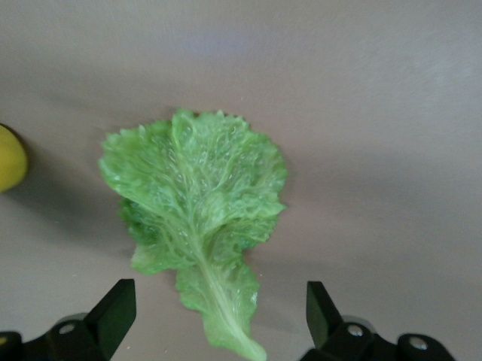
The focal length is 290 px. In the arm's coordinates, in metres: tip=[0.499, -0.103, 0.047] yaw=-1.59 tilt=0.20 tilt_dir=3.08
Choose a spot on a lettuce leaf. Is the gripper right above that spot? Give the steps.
Lettuce leaf: at (198, 180)
Spot straight below the gripper: (226, 256)
Error right in the picture ≈ -0.015 m
Error up in the picture ≈ 0.054 m
Picture right, in the arm's axes = (cos(yaw), sin(yaw)) = (cos(-1.59), sin(-1.59)) = (-0.019, -1.000)
Picture up, in the arm's axes = (-sin(yaw), cos(yaw)) = (1.000, -0.019)
Move = error right × picture right + error up × picture up = -0.015 × (-0.019, -1.000) + 0.054 × (1.000, -0.019) = (0.054, 0.014) m
Goal = tip + move = (0.499, -0.103) + (0.054, 0.014) = (0.553, -0.089) m
Distance to move = √(0.054² + 0.014²) = 0.056 m
Lined up (within 0.02 m)? 0.056 ≥ 0.02, so no
